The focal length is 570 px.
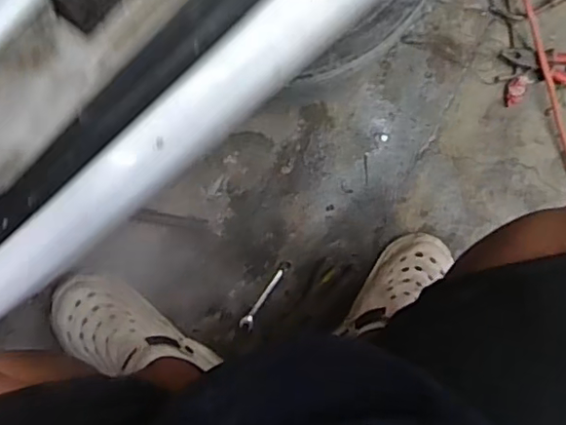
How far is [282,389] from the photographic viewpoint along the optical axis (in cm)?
86.5

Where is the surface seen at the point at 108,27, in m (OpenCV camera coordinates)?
(-0.087, -0.092, 0.283)

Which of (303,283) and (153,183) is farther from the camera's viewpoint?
(303,283)

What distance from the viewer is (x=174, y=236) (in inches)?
33.69

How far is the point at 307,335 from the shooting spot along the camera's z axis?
2.878 ft

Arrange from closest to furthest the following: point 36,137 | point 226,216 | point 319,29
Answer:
1. point 36,137
2. point 319,29
3. point 226,216

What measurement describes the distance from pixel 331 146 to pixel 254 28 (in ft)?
1.516

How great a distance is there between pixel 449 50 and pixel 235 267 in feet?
1.568

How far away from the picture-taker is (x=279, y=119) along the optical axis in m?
0.889

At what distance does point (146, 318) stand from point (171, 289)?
0.079m

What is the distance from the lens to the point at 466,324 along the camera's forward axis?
516 mm

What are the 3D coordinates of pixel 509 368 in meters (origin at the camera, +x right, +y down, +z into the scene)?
(0.186, 0.129, 0.481)

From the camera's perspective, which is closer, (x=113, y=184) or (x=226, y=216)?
(x=113, y=184)

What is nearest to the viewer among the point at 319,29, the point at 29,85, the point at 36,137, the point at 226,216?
the point at 29,85

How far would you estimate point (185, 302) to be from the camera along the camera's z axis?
86.0 centimetres

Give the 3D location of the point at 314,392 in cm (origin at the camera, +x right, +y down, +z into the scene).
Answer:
(4.6, 26.9, 86.4)

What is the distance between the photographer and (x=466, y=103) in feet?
3.047

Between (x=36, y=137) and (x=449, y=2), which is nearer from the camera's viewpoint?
(x=36, y=137)

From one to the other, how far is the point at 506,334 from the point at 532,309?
0.031 metres

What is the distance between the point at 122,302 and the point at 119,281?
0.123 feet

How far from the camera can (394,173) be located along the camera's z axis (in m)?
0.912

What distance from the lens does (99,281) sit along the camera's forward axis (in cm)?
79.2

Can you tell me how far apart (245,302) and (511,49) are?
0.576 m
